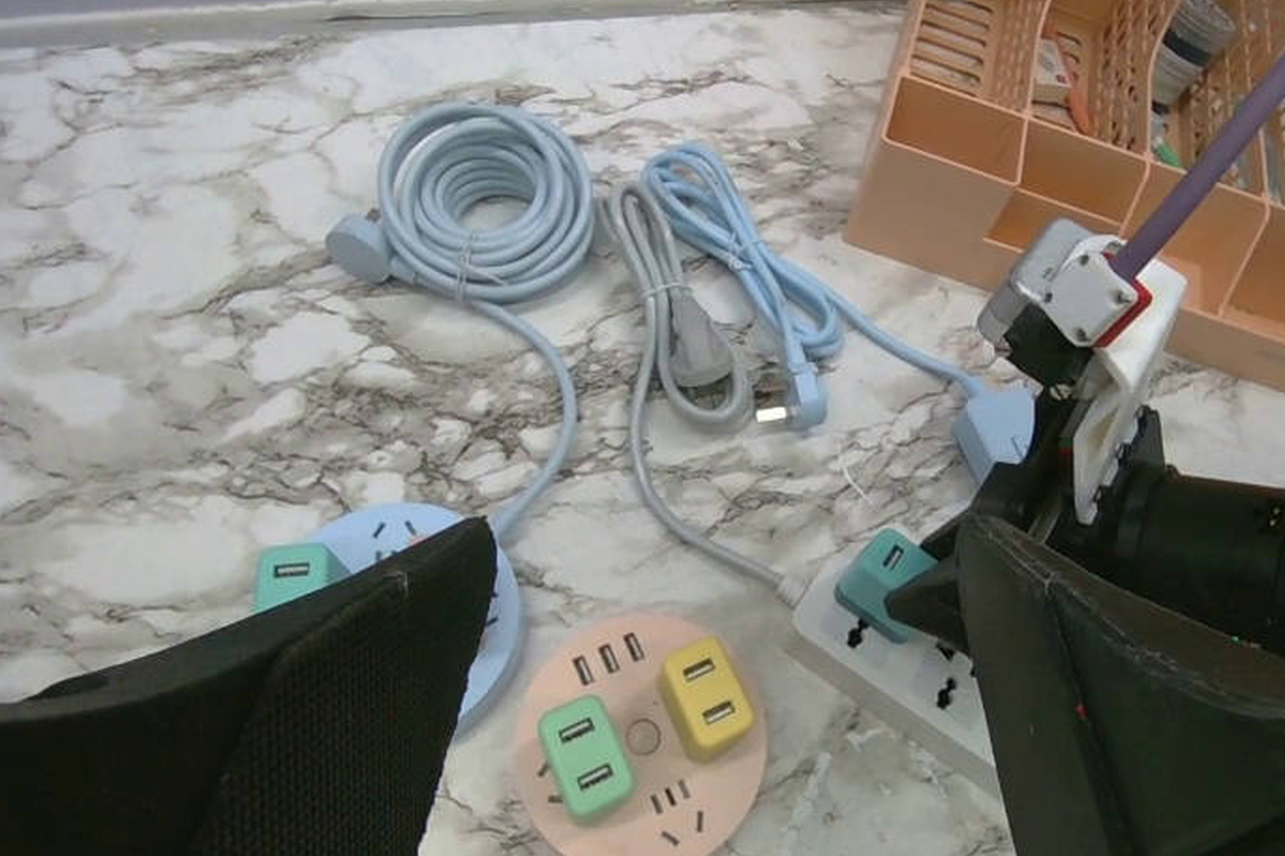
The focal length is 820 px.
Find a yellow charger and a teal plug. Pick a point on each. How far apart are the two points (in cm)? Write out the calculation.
Yellow charger: at (700, 686), depth ≈ 31.7 cm
Teal plug: at (297, 567), depth ≈ 30.9 cm
Difference in the image plane ≈ 16.1 cm
Depth difference = 31.7 − 30.9 = 0.8 cm
Straight-line distance = √(difference in the image plane² + depth difference²) = √(16.1² + 0.8²) = 16.1 cm
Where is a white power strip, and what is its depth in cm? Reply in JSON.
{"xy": [908, 680], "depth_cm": 38.2}
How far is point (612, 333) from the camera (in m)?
0.47
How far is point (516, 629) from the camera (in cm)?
35.8
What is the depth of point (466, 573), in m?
0.13
